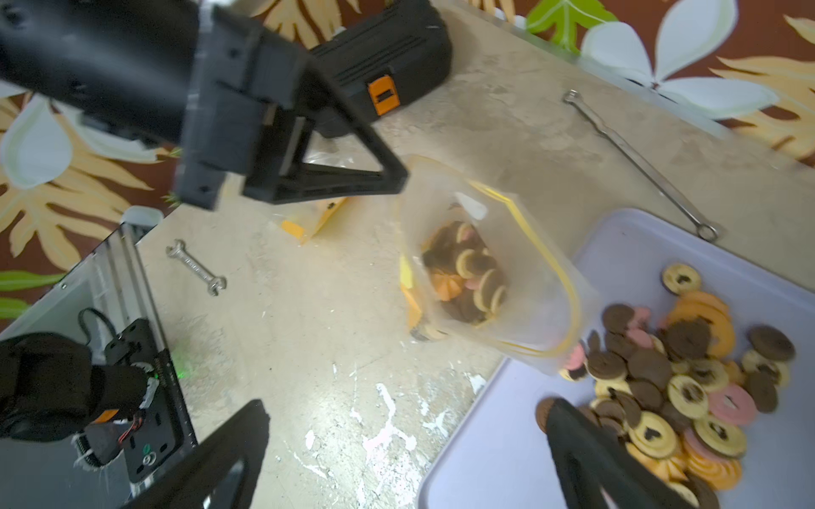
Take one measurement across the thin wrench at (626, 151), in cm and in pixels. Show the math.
True span ≈ 24.2 cm
Opposite edges: (568, 92), (715, 240)
Span in pixels = sqrt((715 - 568)^2 + (240 - 92)^2) = 209 px
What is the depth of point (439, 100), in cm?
45.6
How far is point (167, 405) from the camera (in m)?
0.375
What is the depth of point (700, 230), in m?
0.301
